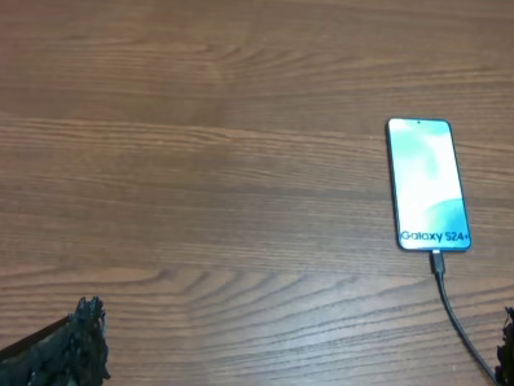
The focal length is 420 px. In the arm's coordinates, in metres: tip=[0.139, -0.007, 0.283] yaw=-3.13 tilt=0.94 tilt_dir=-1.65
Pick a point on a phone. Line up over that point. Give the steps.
Phone: pixel (430, 209)
Going straight down, the gripper lands at: (264, 384)
Offset right in the picture ≈ 0.163 m
Offset up in the picture ≈ 0.167 m
Picture right, in the arm's axes = (cos(yaw), sin(yaw)) = (cos(-3.13), sin(-3.13)) = (-1.000, -0.012)
Picture up, in the arm's axes = (-sin(yaw), cos(yaw)) = (0.012, -1.000)
Move = offset right * picture right + offset up * picture up = 0.163 * (-1.000, -0.012) + 0.167 * (0.012, -1.000) = (-0.161, -0.169) m
Target = tip + move = (0.139, -0.007) + (-0.161, -0.169) = (-0.022, -0.176) m
Length of the move = sqrt((-0.161)^2 + (-0.169)^2) = 0.233 m
Lined up already (within 0.02 m)? 0.233 >= 0.02, so no
